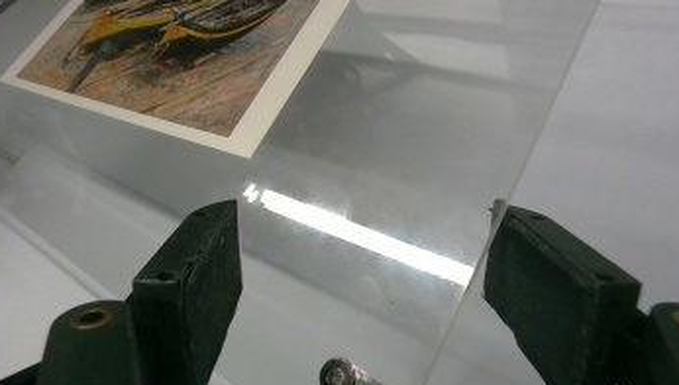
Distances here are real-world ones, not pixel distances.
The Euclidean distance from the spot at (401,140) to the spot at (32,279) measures 20.8 centimeters.
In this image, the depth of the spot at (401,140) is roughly 20.3 centimeters.
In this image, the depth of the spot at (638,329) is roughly 7.0 centimeters.
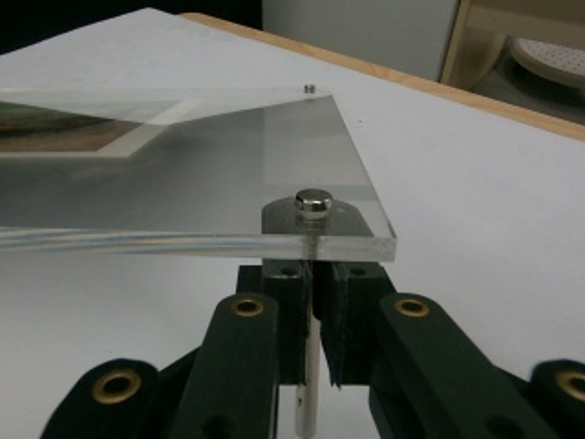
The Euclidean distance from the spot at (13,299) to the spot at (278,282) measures 15.1 centimeters.
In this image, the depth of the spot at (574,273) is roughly 17.7 centimeters.
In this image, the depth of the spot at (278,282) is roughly 7.9 centimeters.
